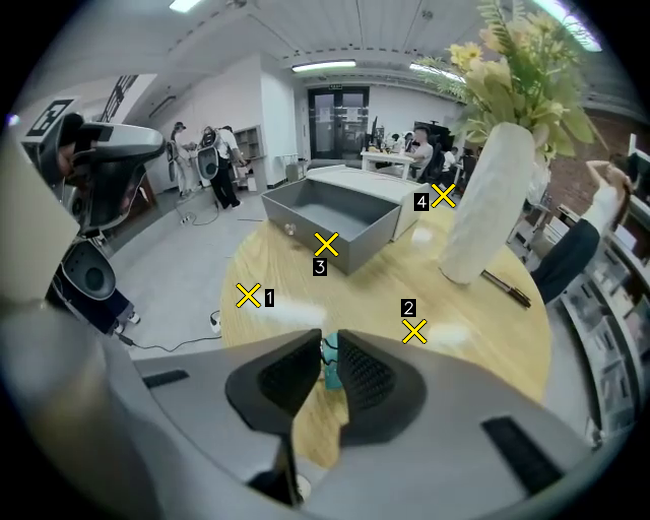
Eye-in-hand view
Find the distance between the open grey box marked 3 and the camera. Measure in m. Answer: ~0.188 meters
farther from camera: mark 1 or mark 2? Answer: mark 1
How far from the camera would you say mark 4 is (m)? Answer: ~2.891 meters
